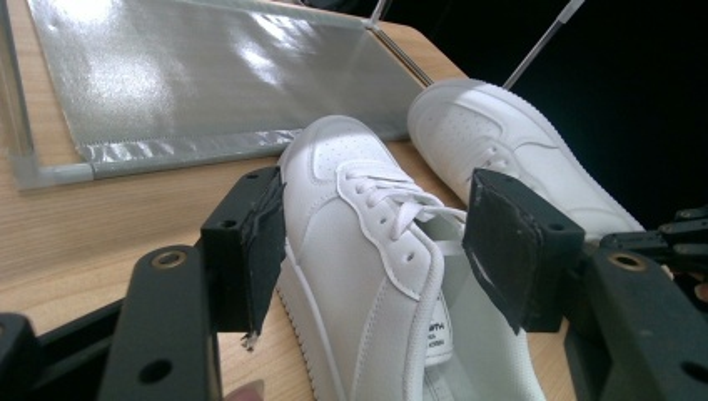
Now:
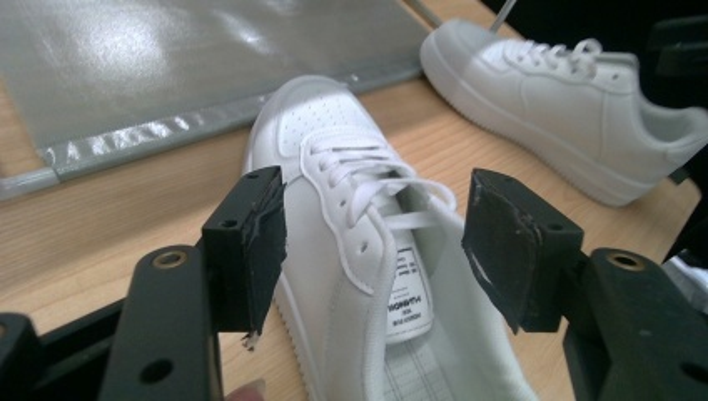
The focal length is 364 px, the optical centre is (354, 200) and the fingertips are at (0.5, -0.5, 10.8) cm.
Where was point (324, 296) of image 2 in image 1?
[360, 306]
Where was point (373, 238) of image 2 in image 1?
[419, 249]
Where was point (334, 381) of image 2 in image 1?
[370, 394]
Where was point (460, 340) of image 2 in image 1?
[479, 372]
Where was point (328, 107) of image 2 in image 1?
[358, 144]
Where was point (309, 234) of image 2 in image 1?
[346, 249]
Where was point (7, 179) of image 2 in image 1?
[44, 168]
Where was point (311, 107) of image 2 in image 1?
[343, 141]
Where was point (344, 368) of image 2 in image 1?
[383, 377]
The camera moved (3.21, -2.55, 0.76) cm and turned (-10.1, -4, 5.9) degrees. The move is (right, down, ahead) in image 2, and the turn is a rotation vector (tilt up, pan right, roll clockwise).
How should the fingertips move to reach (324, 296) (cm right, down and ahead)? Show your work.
Same point in image 1: (360, 306)
Lens distortion: small
Without the rotation = (360, 306) rotated by (10.1, 4, -5.9) degrees = (392, 237)
Shift in x = 392 - 324 = 68 px
Pixels from centre = 392 - 354 = 38 px
Depth = (focal length * move right - pixels from centre * move ahead) / shift = (364 * 3.21 - 38 * 0.76) / 68 = (1168.44 - 28.88) / 68 = 1139.56 / 68 = 16.8 cm
Right of the camera = (x - centre x) * depth / focal length = (324 - 354) * 16.8 / 364 = -1.4 cm
Down from the camera = (y - centre y) * depth / focal length = (296 - 200) * 16.8 / 364 = 4.4 cm
Offset = (right, down, depth) - fingertips = (-1.4, 4.4, 16.8) - (0.5, -0.5, 10.8) = (-1.9, 4.9, 6.0) cm
Between the fingers? no
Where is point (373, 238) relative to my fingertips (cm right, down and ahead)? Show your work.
Same point in image 1: (419, 249)
Lens distortion: small
Without the rotation = (419, 249) rotated by (10.1, 4, -5.9) degrees = (447, 177)
Shift in x = 447 - 373 = 74 px
Pixels from centre = 447 - 354 = 93 px
Depth = (focal length * move right - pixels from centre * move ahead) / shift = (364 * 3.21 - 93 * 0.76) / 74 = (1168.44 - 70.68) / 74 = 1097.76 / 74 = 14.8 cm
Right of the camera = (x - centre x) * depth / focal length = (373 - 354) * 14.8 / 364 = 0.8 cm
Down from the camera = (y - centre y) * depth / focal length = (238 - 200) * 14.8 / 364 = 1.5 cm
Offset = (right, down, depth) - fingertips = (0.8, 1.5, 14.8) - (0.5, -0.5, 10.8) = (0.3, 2.0, 4.0) cm
Between the fingers? no
